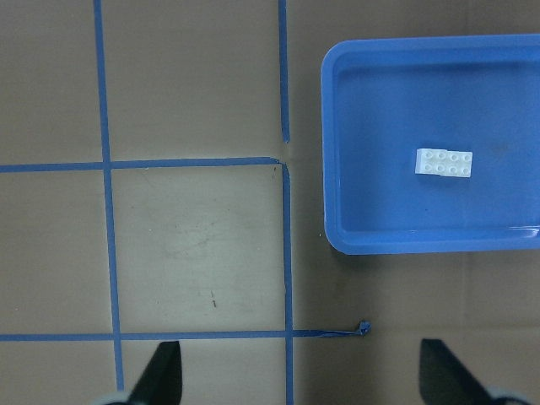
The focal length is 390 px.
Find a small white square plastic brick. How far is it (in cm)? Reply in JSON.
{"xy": [441, 162], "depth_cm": 49.7}
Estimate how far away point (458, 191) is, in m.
0.52
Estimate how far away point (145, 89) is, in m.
0.52
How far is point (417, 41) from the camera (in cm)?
47.2
